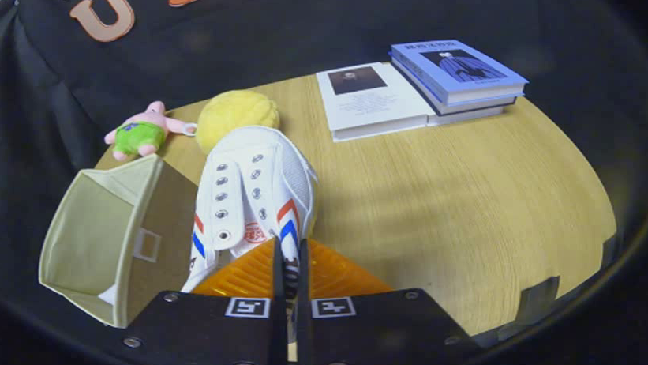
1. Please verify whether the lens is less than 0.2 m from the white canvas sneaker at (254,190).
yes
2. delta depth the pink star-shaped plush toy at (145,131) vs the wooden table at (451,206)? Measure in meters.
0.142 m
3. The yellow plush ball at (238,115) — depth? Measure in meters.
0.374 m
